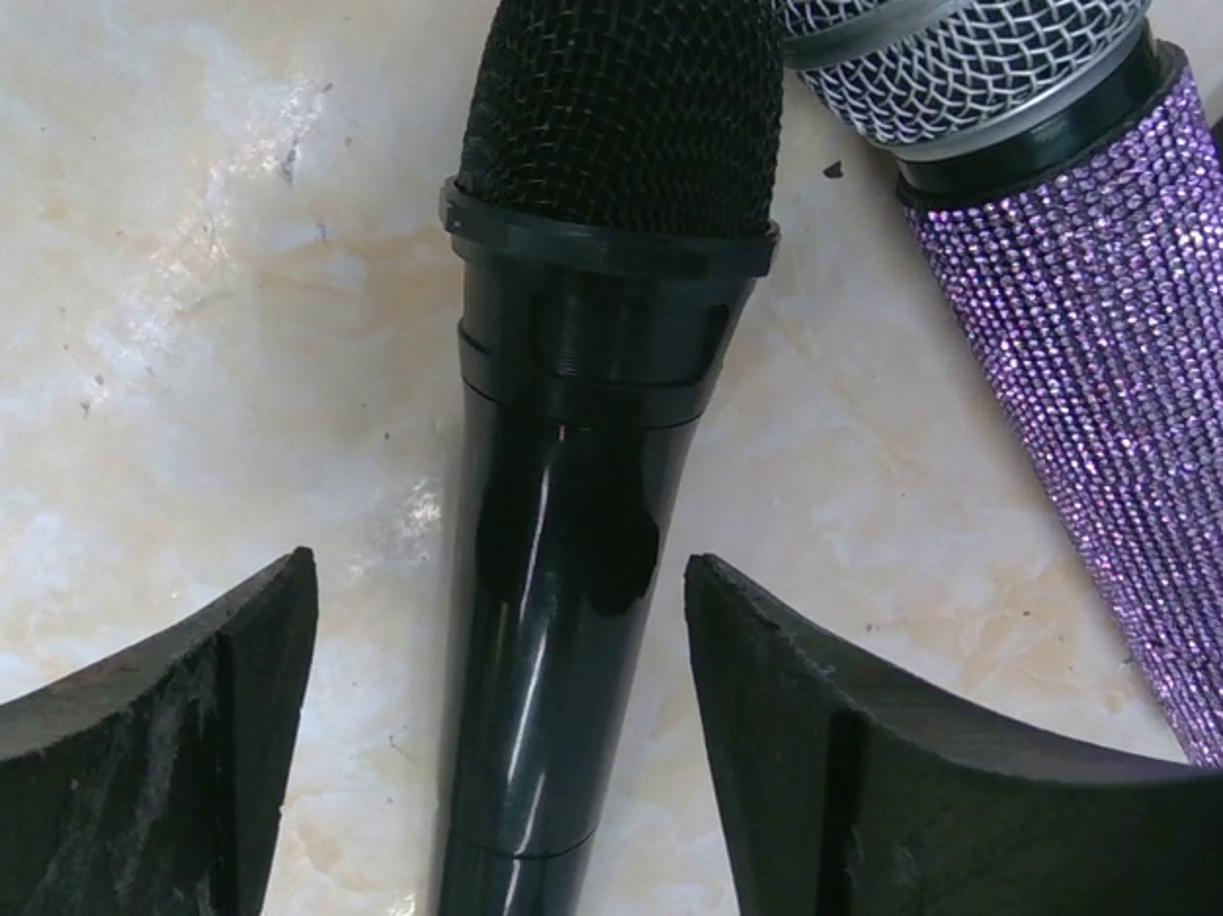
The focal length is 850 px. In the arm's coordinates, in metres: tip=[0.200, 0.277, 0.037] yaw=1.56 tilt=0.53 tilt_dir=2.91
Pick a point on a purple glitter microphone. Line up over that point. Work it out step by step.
Purple glitter microphone: pixel (1138, 370)
Where the gripper would land: (499, 569)
Offset right in the picture ≈ 0.100 m
Offset up in the picture ≈ 0.038 m
Picture right, in the arm's axes = (cos(yaw), sin(yaw)) = (cos(1.56), sin(1.56)) = (0.011, 1.000)
Picture up, in the arm's axes = (-sin(yaw), cos(yaw)) = (-1.000, 0.011)
Move = offset right × picture right + offset up × picture up = 0.100 × (0.011, 1.000) + 0.038 × (-1.000, 0.011) = (-0.037, 0.100) m
Goal = tip + move = (0.200, 0.277) + (-0.037, 0.100) = (0.163, 0.377) m
Distance to move = √((-0.037)² + 0.100²) = 0.107 m
Lined up before the move (within 0.02 m)? 0.107 ≥ 0.02, so no
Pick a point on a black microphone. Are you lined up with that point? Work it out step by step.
Black microphone: pixel (583, 506)
Where the gripper would land: (499, 569)
Offset right in the picture ≈ 0.010 m
Offset up in the picture ≈ 0.022 m
Picture right, in the arm's axes = (cos(yaw), sin(yaw)) = (cos(1.56), sin(1.56)) = (0.011, 1.000)
Picture up, in the arm's axes = (-sin(yaw), cos(yaw)) = (-1.000, 0.011)
Move = offset right × picture right + offset up × picture up = 0.010 × (0.011, 1.000) + 0.022 × (-1.000, 0.011) = (-0.022, 0.010) m
Goal = tip + move = (0.200, 0.277) + (-0.022, 0.010) = (0.178, 0.287) m
Distance to move = √((-0.022)² + 0.010²) = 0.024 m
Lined up (within 0.02 m)? 0.024 ≥ 0.02, so no
